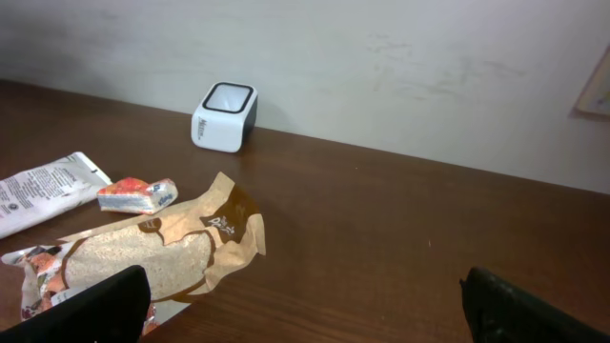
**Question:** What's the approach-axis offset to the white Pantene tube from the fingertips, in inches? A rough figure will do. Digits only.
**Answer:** 9

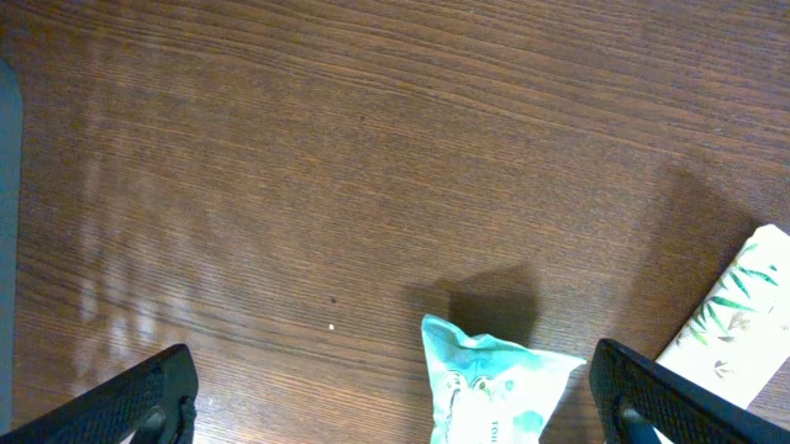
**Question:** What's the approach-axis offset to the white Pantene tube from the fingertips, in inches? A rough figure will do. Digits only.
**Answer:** 3

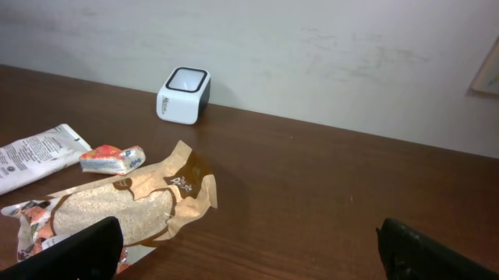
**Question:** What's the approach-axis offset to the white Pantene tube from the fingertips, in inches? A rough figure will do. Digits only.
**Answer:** 9

